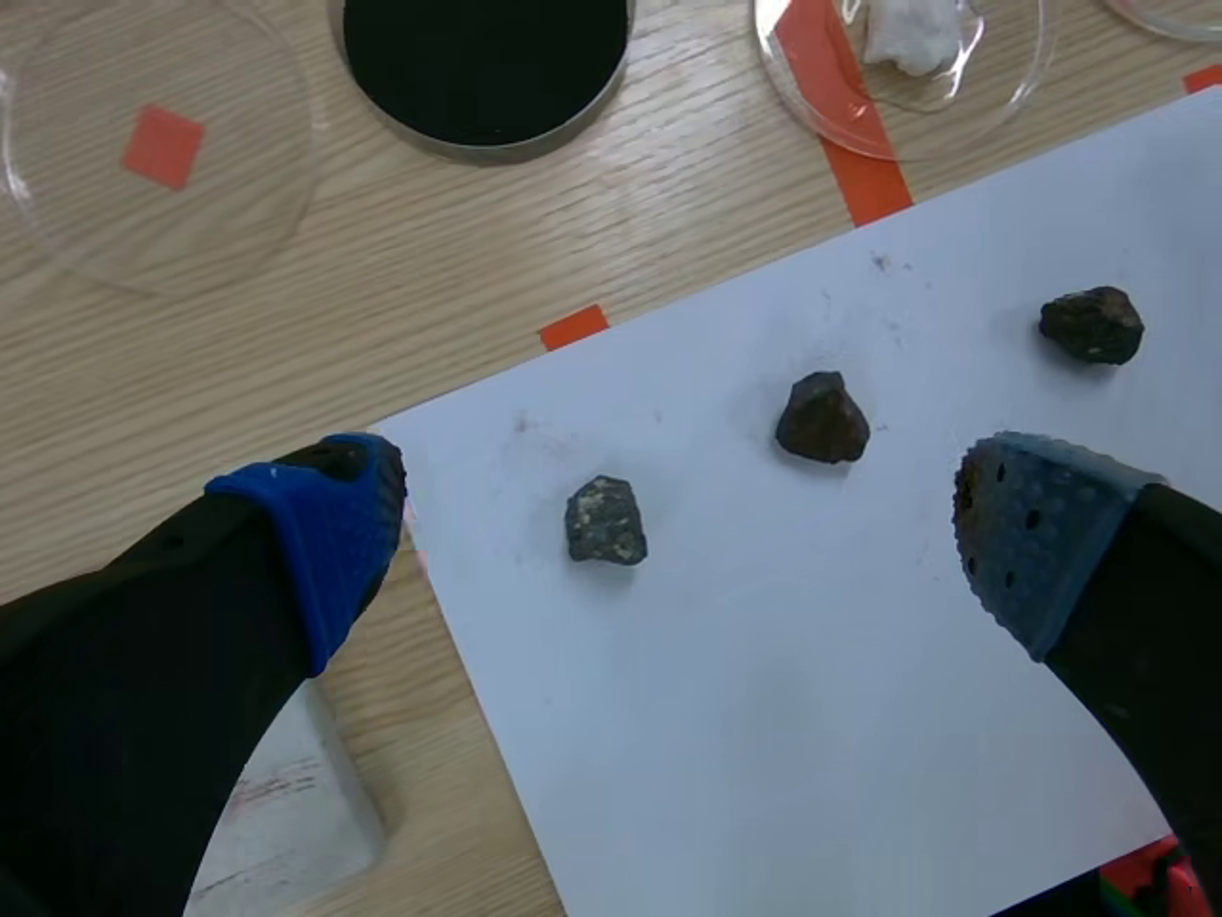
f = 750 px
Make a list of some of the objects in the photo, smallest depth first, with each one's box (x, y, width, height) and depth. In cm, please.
dark rock: [565, 476, 82, 89], 20.4 cm
dark rock: [775, 373, 96, 91], 20.8 cm
dark rock: [1039, 287, 107, 78], 21.0 cm
clear petri dish: [4, 0, 311, 296], 21.8 cm
orange tape: [122, 105, 82, 86], 21.8 cm
black round disc: [344, 0, 286, 147], 21.9 cm
white paper sheet: [382, 90, 840, 827], 22.2 cm
orange tape: [540, 304, 69, 48], 22.3 cm
clear petri dish: [754, 0, 302, 160], 22.7 cm
orange tape: [775, 0, 138, 225], 22.7 cm

